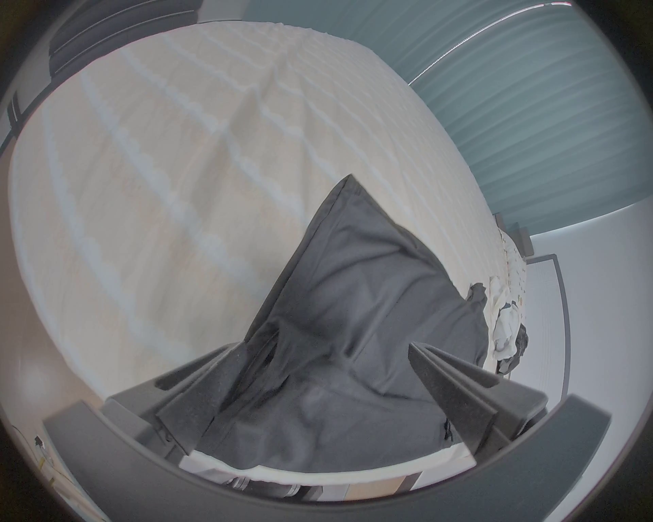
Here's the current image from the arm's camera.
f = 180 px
In this image, the spot at (450, 173) is behind the spot at (439, 329) by roughly 0.238 m.
The estimated distance from the spot at (337, 262) to the spot at (234, 162) is 0.136 m.
Depth-wise, the spot at (337, 262) exceeds the spot at (258, 314) by 0.034 m.
The spot at (234, 162) lies at roughly 0.140 m from the camera.
By my estimate, the spot at (288, 369) is 0.118 m from the camera.
The range from the camera to the spot at (295, 293) is 0.140 m.
The distance of the spot at (439, 329) from the spot at (258, 314) is about 0.282 m.
As the crow flies, the spot at (450, 173) to the spot at (295, 293) is 0.661 m.
